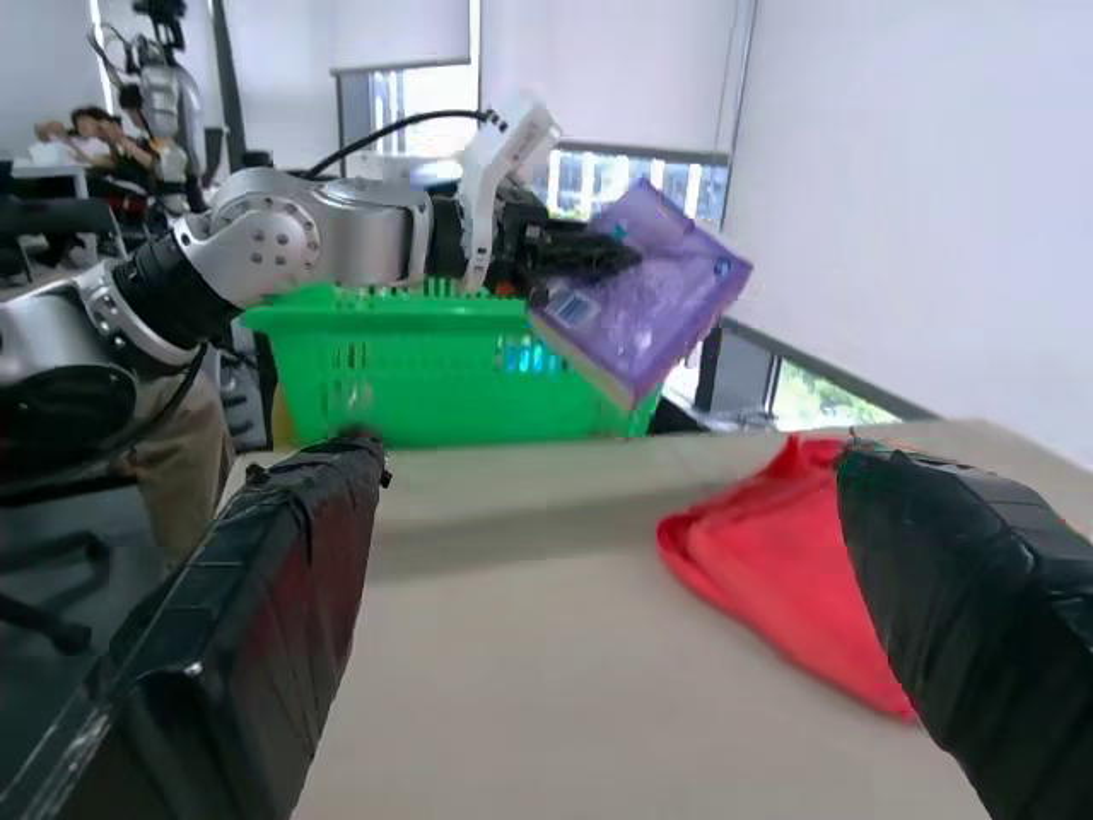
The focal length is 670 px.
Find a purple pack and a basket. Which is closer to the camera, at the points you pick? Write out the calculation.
Purple pack: pixel (648, 287), depth ≈ 42.9 cm
Basket: pixel (410, 361), depth ≈ 58.6 cm
Depths: 42.9 < 58.6
Answer: purple pack
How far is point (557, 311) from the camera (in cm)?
42.1
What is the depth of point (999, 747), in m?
0.066
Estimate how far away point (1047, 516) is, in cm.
6.8
